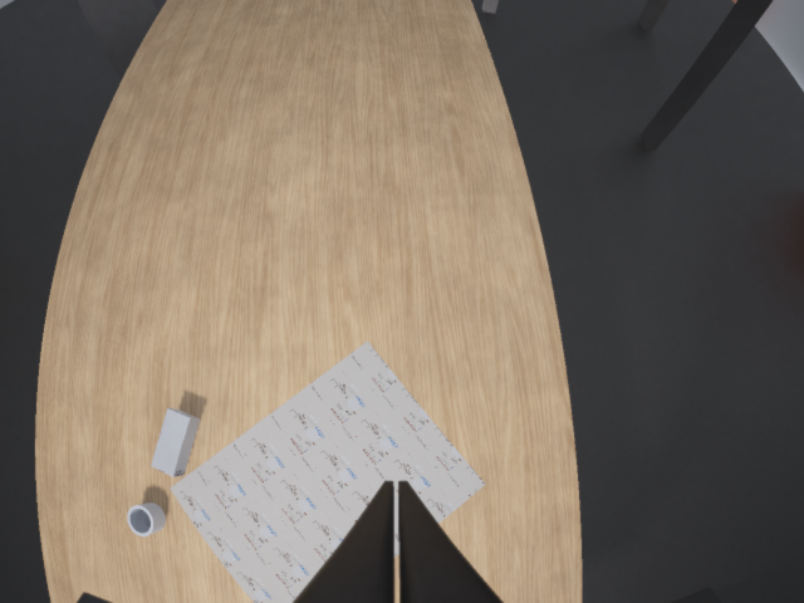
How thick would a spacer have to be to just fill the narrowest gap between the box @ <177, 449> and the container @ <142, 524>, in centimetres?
about 5.0cm
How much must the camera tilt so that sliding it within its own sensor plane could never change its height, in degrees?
about 19 degrees
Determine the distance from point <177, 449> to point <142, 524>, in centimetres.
about 11.9cm
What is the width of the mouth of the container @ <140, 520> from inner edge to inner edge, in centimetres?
about 2.9cm
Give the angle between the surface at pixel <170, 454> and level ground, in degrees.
about 0 degrees
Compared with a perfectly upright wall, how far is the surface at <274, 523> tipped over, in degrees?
about 90 degrees
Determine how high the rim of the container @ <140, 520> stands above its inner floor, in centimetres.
about 2.7cm
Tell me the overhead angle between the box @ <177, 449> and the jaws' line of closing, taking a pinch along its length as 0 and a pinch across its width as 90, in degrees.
about 74 degrees
